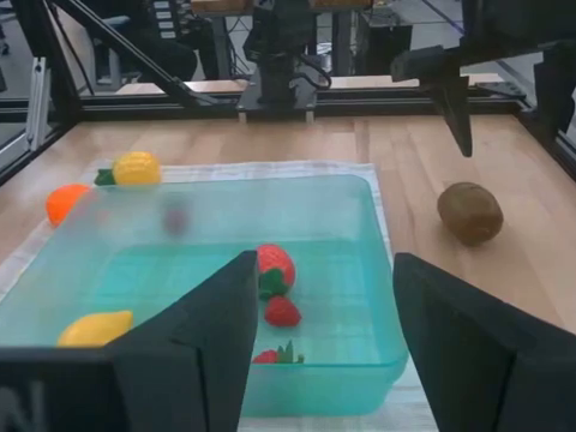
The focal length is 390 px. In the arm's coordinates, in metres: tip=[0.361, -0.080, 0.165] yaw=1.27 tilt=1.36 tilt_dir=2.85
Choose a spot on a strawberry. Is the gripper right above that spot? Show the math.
Strawberry: pixel (271, 270)
Going straight down, the gripper lands: below the image
Error right in the image ≈ -0.025 m
Error up in the image ≈ 0.143 m
Image right, in the arm's axes = (cos(yaw), sin(yaw)) = (cos(1.27), sin(1.27)) = (0.296, 0.955)
Image up, in the arm's axes = (-sin(yaw), cos(yaw)) = (-0.955, 0.296)
Move = error right * image right + error up * image up = -0.025 * (0.296, 0.955) + 0.143 * (-0.955, 0.296) = (-0.144, 0.018) m
Target = tip + move = (0.361, -0.080) + (-0.144, 0.018) = (0.217, -0.062) m
Distance to move = sqrt((-0.144)^2 + 0.018^2) = 0.145 m
Lined up (within 0.02 m)? 0.145 >= 0.02, so no
